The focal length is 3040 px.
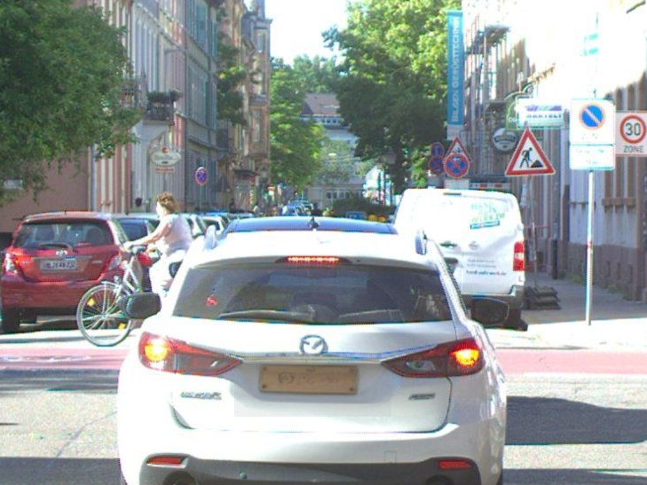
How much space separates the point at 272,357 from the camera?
1362 cm

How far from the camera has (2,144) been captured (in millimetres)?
60075

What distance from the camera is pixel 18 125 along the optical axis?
2019 inches

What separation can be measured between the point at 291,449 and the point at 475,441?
2.74 feet

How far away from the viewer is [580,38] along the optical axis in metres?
71.6

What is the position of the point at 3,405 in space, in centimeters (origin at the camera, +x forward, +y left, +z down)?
(2262, 238, 120)

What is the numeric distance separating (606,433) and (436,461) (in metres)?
7.70

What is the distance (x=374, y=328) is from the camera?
13.7 metres

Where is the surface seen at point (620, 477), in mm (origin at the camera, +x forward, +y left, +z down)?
(18205, -1783, 1402)

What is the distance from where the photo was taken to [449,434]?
1365cm

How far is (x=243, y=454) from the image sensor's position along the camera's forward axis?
13.6 meters

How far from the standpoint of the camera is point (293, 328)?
13.7 metres

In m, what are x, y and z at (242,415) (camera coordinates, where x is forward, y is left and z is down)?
(13.67, 0.36, 0.77)

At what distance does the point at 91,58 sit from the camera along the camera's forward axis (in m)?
51.5
